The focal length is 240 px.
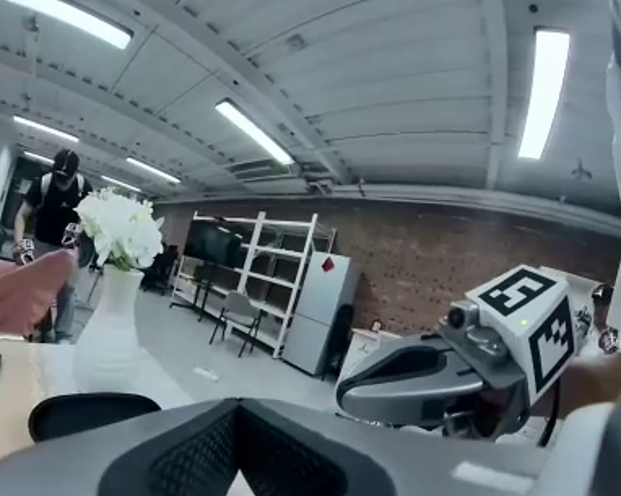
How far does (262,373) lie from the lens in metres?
2.59

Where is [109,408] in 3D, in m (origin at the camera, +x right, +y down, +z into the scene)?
(-0.245, 0.206, 0.200)

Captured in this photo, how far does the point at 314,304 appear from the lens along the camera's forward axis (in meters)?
3.21

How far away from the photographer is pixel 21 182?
125.56 inches

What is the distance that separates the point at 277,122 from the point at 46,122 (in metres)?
4.66

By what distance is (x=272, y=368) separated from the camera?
283.4 centimetres

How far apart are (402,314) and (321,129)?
8.624ft

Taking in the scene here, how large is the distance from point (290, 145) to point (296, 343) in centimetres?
283.8

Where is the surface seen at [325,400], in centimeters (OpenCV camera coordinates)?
(24.4, 163.7, 241.2)

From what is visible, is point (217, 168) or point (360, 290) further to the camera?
point (217, 168)

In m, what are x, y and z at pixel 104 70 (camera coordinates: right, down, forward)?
(-2.318, -2.365, 2.034)

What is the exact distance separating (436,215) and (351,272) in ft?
4.78

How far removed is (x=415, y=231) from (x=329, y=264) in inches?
52.96

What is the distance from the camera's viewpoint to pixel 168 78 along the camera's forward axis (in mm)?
2343

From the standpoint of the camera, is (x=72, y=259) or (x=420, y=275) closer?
(x=72, y=259)

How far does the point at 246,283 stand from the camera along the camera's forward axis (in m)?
4.40

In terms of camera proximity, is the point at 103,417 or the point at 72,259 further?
the point at 72,259

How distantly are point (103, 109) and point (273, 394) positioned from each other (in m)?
4.85

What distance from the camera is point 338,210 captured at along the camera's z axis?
4163 mm

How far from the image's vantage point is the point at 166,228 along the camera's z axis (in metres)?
4.96

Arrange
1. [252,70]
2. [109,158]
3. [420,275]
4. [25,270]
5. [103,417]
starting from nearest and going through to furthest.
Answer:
1. [103,417]
2. [25,270]
3. [252,70]
4. [420,275]
5. [109,158]

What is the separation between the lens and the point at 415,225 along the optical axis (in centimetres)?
357.1

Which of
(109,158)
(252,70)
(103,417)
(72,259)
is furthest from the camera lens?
(109,158)
